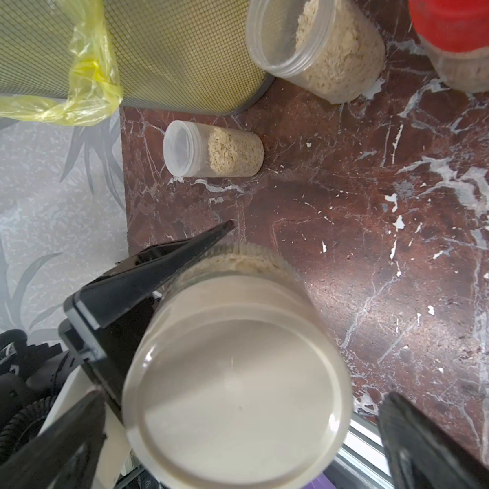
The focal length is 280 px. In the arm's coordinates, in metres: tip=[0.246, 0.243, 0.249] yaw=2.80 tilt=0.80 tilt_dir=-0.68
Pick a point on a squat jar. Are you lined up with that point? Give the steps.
Squat jar: at (234, 373)
Spot straight below the gripper: (242, 402)
Error right in the image ≈ -0.003 m
Error up in the image ≈ 0.011 m
Image right, in the arm's axes = (cos(yaw), sin(yaw)) = (cos(2.80), sin(2.80)) = (-0.942, 0.335)
Image up, in the arm's axes = (-sin(yaw), cos(yaw)) = (-0.335, -0.942)
Move = error right × image right + error up × image up = -0.003 × (-0.942, 0.335) + 0.011 × (-0.335, -0.942) = (-0.001, -0.011) m
New position = tip + move = (0.246, 0.243) + (-0.001, -0.011) = (0.245, 0.232) m
Length of the move = √((-0.001)² + (-0.011)²) = 0.011 m
Lined up (within 0.02 m)? 0.011 < 0.02, so yes
